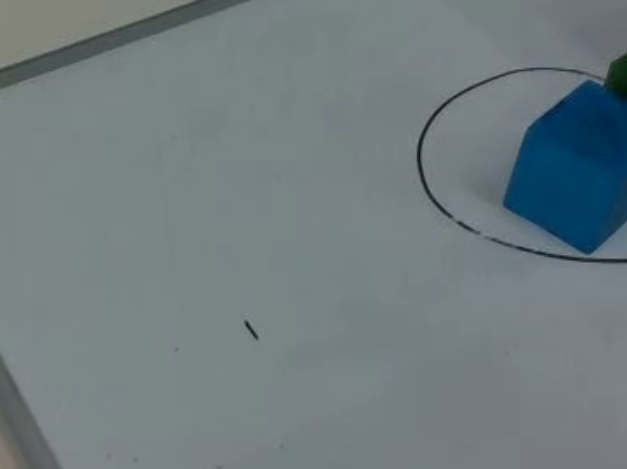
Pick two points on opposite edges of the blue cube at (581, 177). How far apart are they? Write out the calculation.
Real span ≈ 6.8 cm
Opposite edges: (552, 234), (622, 98)
Apparent span = √((622 − 552)² + (234 − 98)²) = 153 px
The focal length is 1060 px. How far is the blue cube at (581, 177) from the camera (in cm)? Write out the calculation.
Distance = focal length × real span ÷ apparent span = 1060 × 6.8 ÷ 153 = 47.1 cm
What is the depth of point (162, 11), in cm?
65.2
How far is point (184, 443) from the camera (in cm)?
45.1
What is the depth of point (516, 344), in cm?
47.5
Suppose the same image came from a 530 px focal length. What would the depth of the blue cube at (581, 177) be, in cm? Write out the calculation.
Distance = focal length × real span ÷ apparent span = 530 × 6.8 ÷ 153 = 23.6 cm
